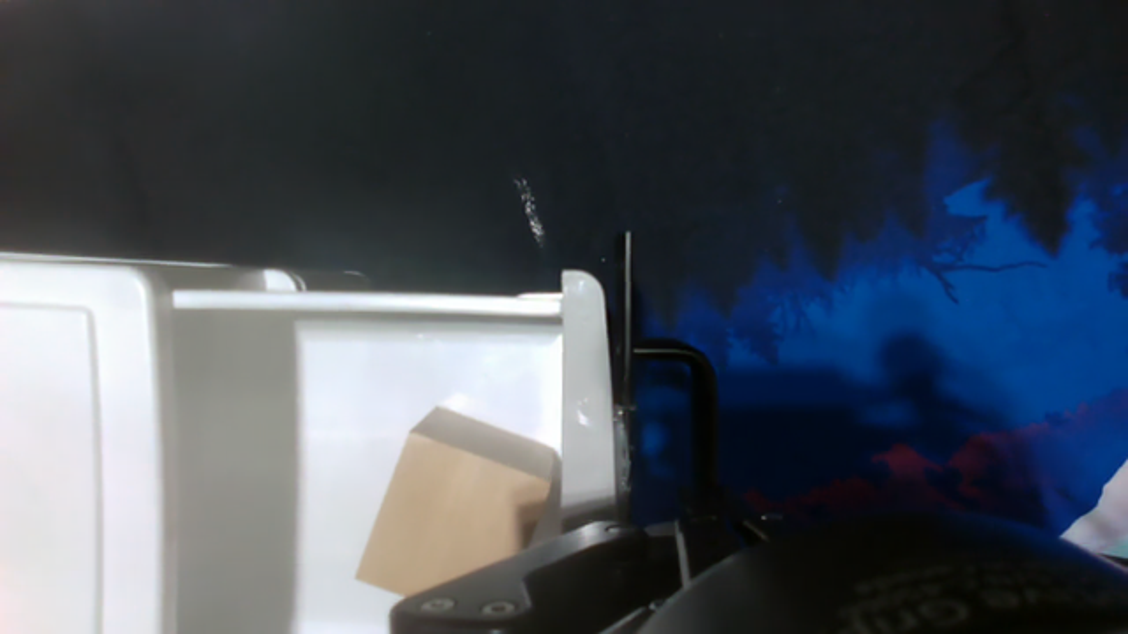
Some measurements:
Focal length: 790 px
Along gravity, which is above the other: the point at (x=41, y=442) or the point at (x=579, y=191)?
point at (x=41, y=442)
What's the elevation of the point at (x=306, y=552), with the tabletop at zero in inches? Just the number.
4.2
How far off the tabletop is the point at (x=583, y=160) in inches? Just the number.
0.0
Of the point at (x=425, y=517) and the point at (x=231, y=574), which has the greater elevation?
point at (x=425, y=517)
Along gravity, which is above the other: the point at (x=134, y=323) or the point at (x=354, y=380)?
point at (x=134, y=323)
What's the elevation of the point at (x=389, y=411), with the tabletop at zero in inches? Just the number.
4.1
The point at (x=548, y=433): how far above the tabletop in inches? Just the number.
4.0
